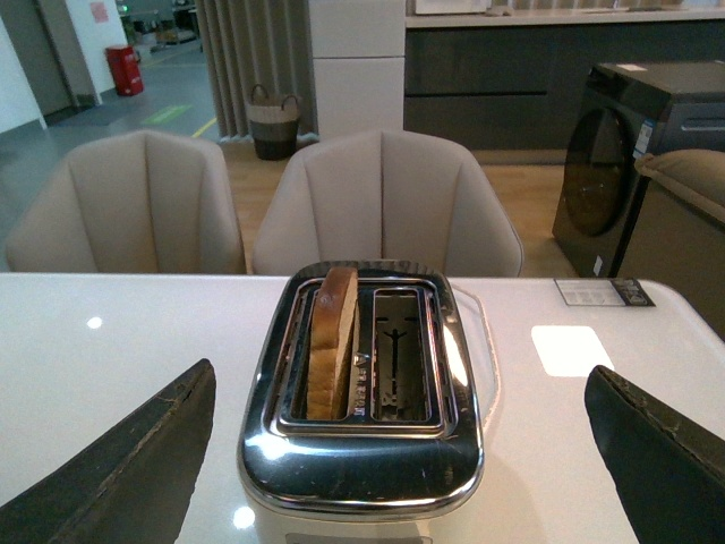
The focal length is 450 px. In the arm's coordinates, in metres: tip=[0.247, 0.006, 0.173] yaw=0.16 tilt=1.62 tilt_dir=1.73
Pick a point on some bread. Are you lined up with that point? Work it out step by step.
Bread: at (334, 341)
Going straight down, the gripper lands: below the image
Gap right in the image ≈ -0.030 m
Gap up in the image ≈ 0.168 m
Image right, in the arm's axes = (cos(yaw), sin(yaw)) = (cos(0.16), sin(0.16)) = (0.987, 0.159)
Image up, in the arm's axes = (-sin(yaw), cos(yaw)) = (-0.159, 0.987)
Move = gap right × image right + gap up × image up = -0.030 × (0.987, 0.159) + 0.168 × (-0.159, 0.987) = (-0.056, 0.161) m
New position = tip + move = (0.247, 0.006) + (-0.056, 0.161) = (0.191, 0.167) m
Distance to move = √((-0.056)² + 0.161²) = 0.170 m
Lined up (within 0.02 m)? 0.170 ≥ 0.02, so no
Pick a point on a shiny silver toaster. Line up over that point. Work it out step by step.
Shiny silver toaster: at (363, 421)
Going straight down, the gripper lands: below the image
Gap right in the image ≈ -0.012 m
Gap up in the image ≈ 0.134 m
Image right, in the arm's axes = (cos(yaw), sin(yaw)) = (cos(0.16), sin(0.16)) = (0.987, 0.159)
Image up, in the arm's axes = (-sin(yaw), cos(yaw)) = (-0.159, 0.987)
Move = gap right × image right + gap up × image up = -0.012 × (0.987, 0.159) + 0.134 × (-0.159, 0.987) = (-0.033, 0.130) m
New position = tip + move = (0.247, 0.006) + (-0.033, 0.130) = (0.214, 0.136) m
Distance to move = √((-0.033)² + 0.130²) = 0.134 m
Lined up before the move (within 0.02 m)? 0.134 ≥ 0.02, so no
